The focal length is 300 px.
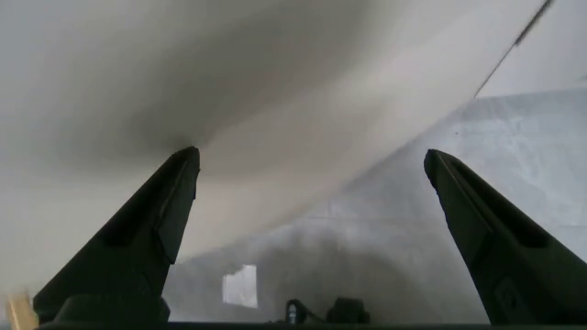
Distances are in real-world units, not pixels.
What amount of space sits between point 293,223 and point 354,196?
0.163 meters

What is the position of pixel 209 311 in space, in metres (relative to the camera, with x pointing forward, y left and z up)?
(0.853, 0.229, -0.417)

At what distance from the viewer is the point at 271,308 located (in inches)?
30.30

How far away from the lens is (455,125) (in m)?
0.609

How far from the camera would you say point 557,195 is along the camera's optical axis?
0.546 metres

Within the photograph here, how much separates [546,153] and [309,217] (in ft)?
1.594

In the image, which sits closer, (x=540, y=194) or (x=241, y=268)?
(x=540, y=194)

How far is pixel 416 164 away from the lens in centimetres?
63.3

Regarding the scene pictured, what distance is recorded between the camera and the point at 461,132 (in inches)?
23.78

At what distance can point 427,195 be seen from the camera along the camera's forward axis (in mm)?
624

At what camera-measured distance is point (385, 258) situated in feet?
2.158

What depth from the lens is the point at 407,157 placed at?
64.1 cm

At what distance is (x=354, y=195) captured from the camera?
26.83 inches

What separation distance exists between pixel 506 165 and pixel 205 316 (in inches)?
32.85

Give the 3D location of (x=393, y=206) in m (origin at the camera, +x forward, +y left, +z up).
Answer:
(0.650, -0.224, -0.091)

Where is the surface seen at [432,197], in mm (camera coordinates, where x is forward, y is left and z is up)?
(618, -293, -68)

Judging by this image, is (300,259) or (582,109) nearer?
(582,109)

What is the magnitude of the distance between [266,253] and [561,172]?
64.1cm

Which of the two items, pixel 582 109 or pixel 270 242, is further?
pixel 270 242

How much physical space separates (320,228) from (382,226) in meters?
0.144
